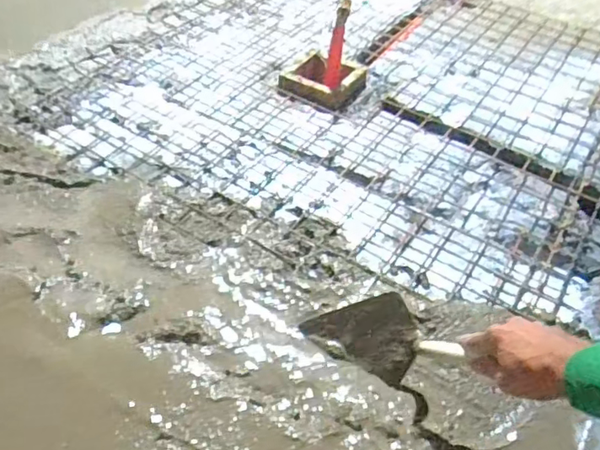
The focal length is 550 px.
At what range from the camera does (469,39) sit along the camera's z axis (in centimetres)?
147.3

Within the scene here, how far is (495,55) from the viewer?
1.426 metres

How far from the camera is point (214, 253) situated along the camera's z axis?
885mm

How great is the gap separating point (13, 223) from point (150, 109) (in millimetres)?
391

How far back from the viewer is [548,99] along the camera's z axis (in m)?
1.289

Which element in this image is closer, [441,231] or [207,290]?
[207,290]

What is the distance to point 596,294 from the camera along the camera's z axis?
0.872 m

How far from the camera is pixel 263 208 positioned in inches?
38.31

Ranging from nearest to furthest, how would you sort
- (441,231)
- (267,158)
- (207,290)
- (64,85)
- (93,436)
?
(93,436) → (207,290) → (441,231) → (267,158) → (64,85)

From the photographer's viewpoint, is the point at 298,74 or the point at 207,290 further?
the point at 298,74

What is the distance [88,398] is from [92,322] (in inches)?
5.27

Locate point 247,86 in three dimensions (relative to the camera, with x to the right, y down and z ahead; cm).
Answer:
(-11.8, -31.2, 124.6)

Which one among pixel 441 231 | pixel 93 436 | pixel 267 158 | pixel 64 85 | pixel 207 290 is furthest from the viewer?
pixel 64 85

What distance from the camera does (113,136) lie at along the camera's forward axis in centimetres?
110.7

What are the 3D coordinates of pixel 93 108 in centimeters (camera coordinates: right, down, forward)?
(-43.5, -24.6, 116.9)

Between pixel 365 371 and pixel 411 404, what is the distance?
72 mm

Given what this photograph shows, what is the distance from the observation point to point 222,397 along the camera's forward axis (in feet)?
2.256

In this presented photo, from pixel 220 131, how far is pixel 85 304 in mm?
480

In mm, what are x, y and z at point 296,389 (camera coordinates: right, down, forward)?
(-5, 216, 725)

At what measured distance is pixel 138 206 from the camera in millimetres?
947

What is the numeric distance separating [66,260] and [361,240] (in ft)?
1.554

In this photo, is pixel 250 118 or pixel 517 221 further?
pixel 250 118

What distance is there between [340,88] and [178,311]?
668mm
